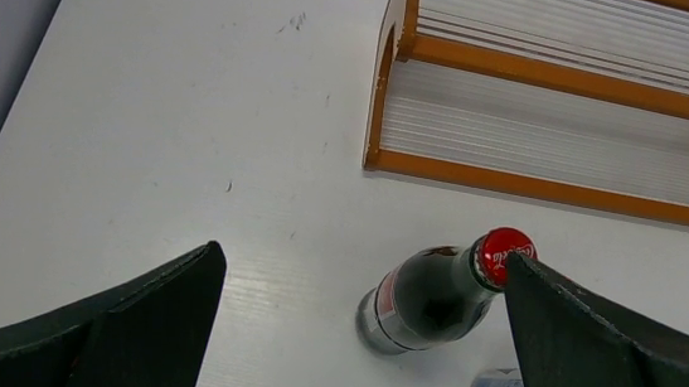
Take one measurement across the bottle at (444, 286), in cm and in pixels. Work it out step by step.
True size ≈ 5.5 cm
Endpoints: (433, 249), (460, 335)
Apparent size = √((460 − 433)² + (335 − 249)²) = 90 px
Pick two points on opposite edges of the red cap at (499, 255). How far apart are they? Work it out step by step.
True size ≈ 2.6 cm
Endpoints: (480, 273), (523, 234)
Apparent size = √((523 − 480)² + (273 − 234)²) = 58 px
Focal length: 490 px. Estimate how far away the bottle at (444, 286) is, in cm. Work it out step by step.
Distance from the camera = focal length × true size / apparent size = 490 × 5.5 / 90 = 29.9 cm
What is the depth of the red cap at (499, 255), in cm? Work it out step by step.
Distance from the camera = focal length × true size / apparent size = 490 × 2.6 / 58 = 22.0 cm
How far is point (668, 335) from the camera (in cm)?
8.4
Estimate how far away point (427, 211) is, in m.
0.524
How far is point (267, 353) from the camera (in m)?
0.449
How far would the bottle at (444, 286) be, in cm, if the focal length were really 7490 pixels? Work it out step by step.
Distance from the camera = focal length × true size / apparent size = 7490 × 5.5 / 90 = 457.7 cm
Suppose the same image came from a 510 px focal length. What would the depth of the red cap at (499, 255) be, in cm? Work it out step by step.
Distance from the camera = focal length × true size / apparent size = 510 × 2.6 / 58 = 22.9 cm
